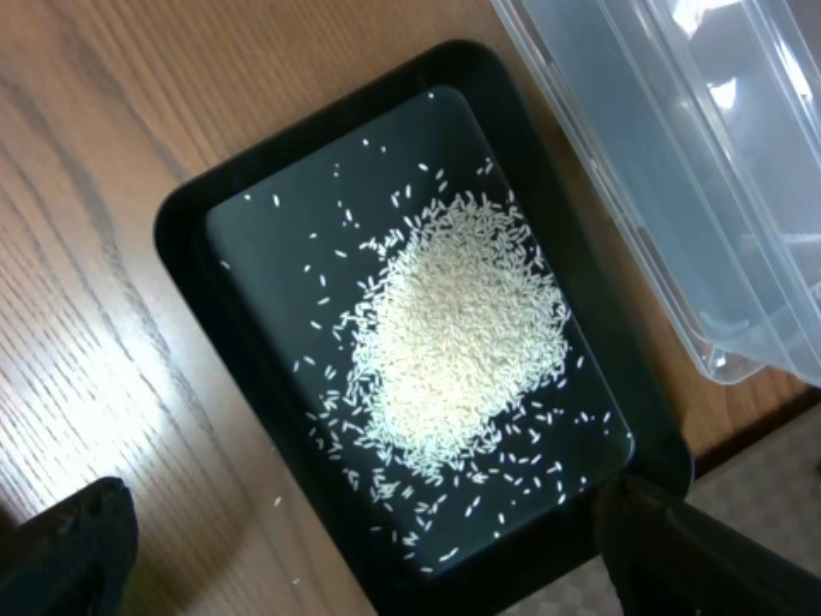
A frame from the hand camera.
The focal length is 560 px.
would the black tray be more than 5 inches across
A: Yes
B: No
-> A
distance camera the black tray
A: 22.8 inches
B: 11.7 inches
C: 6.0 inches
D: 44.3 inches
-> B
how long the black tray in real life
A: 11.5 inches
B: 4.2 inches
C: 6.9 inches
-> A
